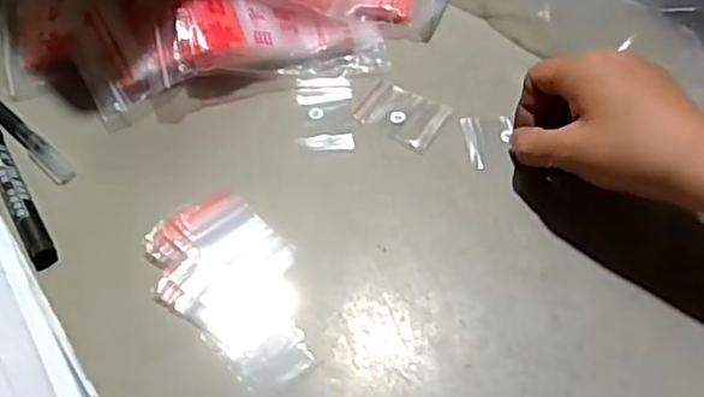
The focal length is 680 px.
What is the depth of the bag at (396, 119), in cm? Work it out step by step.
Edge pixels: (353, 99), (433, 140)
Physical size ≈ 6.1 cm
Size in the image = √((433 - 353)² + (140 - 99)²) = 90 px
Distance from the camera = focal length · physical size / size in the image = 680 · 6.1 / 90 = 46.1 cm
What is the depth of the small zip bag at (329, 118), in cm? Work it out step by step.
Edge pixels: (325, 77), (325, 151)
Physical size ≈ 5.0 cm
Size in the image = 151 - 77 = 74 px
Distance from the camera = focal length · physical size / size in the image = 680 · 5.0 / 74 = 45.9 cm
